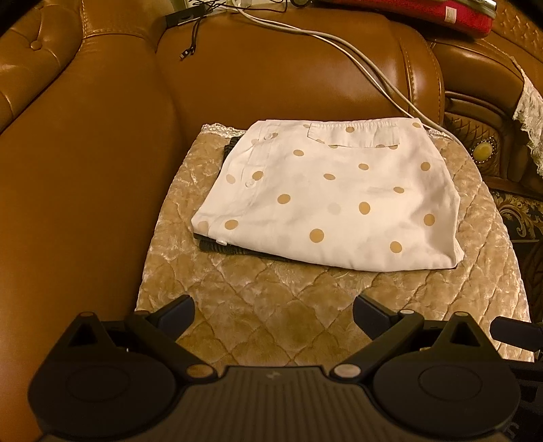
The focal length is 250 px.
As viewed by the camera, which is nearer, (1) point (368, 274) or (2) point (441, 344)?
(2) point (441, 344)

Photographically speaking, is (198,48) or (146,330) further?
(198,48)

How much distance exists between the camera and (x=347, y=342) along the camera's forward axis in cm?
20.6

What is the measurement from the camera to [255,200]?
26.1cm

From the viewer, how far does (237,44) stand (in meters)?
0.356

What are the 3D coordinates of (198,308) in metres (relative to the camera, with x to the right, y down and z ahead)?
(-0.078, 0.075, 0.244)

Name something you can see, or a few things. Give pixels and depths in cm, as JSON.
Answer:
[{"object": "folded white polka-dot cotton garment", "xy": [326, 197], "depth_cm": 24.2}]

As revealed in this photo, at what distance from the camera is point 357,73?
34.1cm

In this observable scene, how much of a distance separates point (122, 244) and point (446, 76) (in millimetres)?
739

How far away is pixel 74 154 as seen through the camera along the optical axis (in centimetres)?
20.6

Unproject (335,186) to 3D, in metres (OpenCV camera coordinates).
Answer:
(0.064, -0.051, 0.250)

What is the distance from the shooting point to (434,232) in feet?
0.716

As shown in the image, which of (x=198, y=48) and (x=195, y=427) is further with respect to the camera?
(x=198, y=48)

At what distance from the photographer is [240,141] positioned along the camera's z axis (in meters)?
0.314

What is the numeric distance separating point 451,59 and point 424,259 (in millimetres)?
539

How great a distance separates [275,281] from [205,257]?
0.087 meters

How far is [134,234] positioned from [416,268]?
321 millimetres

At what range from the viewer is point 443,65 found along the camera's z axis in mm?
387
